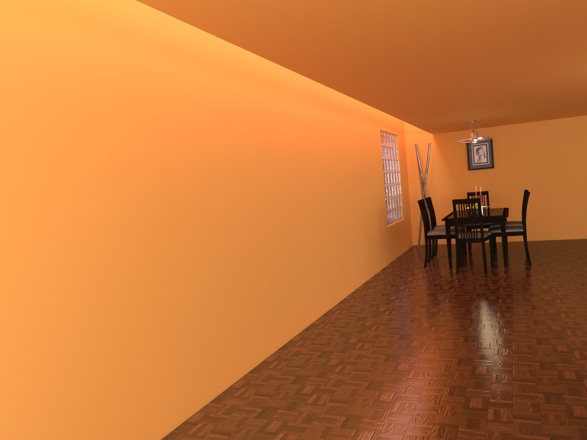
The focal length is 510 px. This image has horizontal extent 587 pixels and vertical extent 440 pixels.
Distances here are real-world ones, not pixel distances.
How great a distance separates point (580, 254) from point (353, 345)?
157 inches

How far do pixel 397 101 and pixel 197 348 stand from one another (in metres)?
2.73

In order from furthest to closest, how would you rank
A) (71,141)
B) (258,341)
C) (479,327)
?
(479,327)
(258,341)
(71,141)

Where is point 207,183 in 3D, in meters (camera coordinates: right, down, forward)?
(-0.46, -0.20, 2.73)

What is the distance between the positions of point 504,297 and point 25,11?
392 cm

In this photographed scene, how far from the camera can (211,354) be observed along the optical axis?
268 centimetres

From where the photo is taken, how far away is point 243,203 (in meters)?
3.09

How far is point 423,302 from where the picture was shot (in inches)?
170

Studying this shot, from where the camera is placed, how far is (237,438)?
222cm

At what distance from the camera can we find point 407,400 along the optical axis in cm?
245

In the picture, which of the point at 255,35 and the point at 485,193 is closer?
the point at 255,35

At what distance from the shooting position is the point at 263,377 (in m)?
2.91

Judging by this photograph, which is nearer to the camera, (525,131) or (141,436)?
(141,436)

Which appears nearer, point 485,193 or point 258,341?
point 258,341

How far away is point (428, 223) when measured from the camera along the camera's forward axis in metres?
6.25

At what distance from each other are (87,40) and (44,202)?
27.2 inches

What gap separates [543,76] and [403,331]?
211 cm

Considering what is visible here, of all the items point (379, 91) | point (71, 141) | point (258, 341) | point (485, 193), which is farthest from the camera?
point (485, 193)

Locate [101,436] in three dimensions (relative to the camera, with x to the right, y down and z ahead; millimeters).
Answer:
(-738, 833, 1956)

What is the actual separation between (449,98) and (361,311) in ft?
6.42

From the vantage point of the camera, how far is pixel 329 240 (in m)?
4.49

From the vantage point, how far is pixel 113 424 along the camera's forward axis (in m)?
2.02

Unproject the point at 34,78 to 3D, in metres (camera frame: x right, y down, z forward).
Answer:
(-0.90, -0.49, 1.77)
